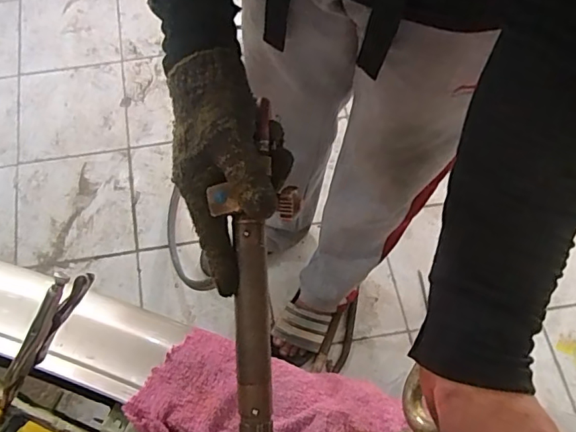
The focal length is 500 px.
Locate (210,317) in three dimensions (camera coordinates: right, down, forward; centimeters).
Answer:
(-18.9, 24.5, 118.2)

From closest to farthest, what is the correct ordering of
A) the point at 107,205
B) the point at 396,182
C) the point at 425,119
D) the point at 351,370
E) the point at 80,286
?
the point at 80,286 → the point at 425,119 → the point at 396,182 → the point at 351,370 → the point at 107,205

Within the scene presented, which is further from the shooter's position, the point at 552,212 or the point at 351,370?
the point at 351,370

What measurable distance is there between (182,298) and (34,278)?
2.228 feet

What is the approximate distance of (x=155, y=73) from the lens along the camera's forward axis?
1518 mm

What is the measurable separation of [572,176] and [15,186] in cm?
139.9

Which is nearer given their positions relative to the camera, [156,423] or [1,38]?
[156,423]

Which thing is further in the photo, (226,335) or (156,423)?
(226,335)

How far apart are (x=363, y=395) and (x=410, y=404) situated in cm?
10.3

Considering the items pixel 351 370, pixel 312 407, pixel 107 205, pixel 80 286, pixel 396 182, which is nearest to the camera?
pixel 80 286

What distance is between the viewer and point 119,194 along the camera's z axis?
4.348 ft

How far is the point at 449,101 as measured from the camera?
607 millimetres

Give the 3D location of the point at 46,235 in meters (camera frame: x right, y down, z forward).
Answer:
(-0.646, 0.051, 1.283)

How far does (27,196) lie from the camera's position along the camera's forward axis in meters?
1.34

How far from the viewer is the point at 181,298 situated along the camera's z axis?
1208 mm

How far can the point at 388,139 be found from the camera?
693 mm

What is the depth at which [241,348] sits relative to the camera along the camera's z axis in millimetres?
372

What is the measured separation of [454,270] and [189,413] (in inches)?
11.20

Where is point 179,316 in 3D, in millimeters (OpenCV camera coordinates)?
(-262, 244, 1177)

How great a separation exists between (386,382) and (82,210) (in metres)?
0.89

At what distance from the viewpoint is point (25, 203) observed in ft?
4.36

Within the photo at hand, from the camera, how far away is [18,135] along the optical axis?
1.43 m

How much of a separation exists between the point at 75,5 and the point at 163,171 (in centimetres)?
73.7
